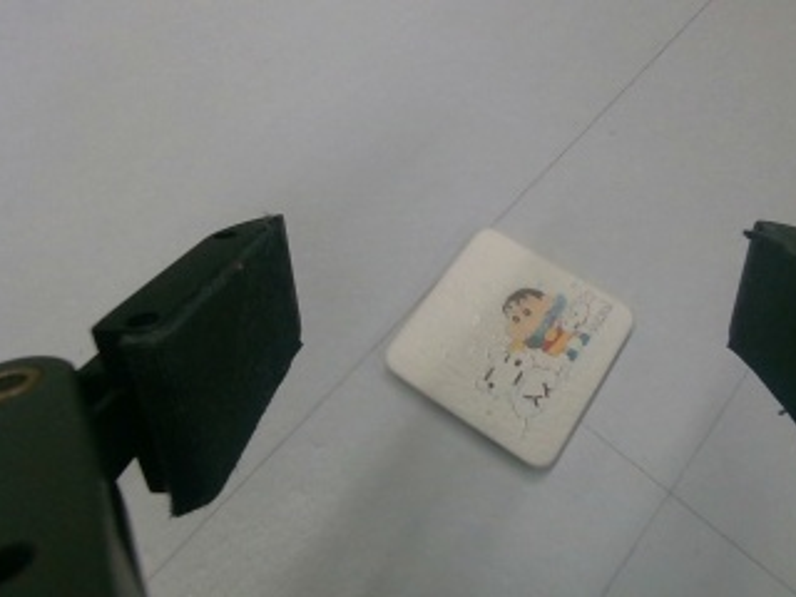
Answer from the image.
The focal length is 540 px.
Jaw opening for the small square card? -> ~5.7 centimetres
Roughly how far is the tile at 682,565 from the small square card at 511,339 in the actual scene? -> ~7.6 centimetres
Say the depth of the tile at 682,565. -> ~14.2 centimetres
